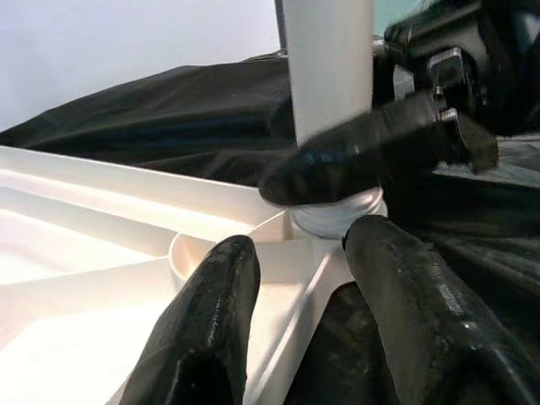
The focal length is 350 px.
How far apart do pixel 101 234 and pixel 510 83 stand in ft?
0.745

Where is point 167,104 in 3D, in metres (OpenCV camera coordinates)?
(-0.122, -0.113, 0.401)

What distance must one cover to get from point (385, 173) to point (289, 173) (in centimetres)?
3.4

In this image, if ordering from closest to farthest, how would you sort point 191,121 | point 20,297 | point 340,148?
point 340,148, point 20,297, point 191,121

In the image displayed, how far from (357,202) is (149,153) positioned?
24.0 cm

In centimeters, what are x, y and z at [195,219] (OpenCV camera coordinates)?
(-5.3, 1.2, 23.5)

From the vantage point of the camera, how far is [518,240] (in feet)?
0.579

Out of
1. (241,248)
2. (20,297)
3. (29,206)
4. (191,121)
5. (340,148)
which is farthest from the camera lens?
(191,121)

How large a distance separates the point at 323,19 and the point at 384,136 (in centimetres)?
4.8

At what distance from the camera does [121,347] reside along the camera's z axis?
6.41 inches

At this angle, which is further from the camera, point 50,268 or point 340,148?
point 50,268

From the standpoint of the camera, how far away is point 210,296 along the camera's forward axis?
6.7cm

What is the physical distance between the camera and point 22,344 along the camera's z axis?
17.2cm

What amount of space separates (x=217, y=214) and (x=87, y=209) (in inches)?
3.33

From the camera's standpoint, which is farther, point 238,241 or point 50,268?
point 50,268

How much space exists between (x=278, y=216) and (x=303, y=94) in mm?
63

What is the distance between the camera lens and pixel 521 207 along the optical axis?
19.1 centimetres

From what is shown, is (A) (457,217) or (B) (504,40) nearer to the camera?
(B) (504,40)

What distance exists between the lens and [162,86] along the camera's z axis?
1.464ft

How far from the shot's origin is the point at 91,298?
0.179 m

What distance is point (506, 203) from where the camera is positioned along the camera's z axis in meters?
0.196

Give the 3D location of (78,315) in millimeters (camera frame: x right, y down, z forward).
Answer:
(-101, 60, 180)

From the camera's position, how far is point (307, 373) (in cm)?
14.2
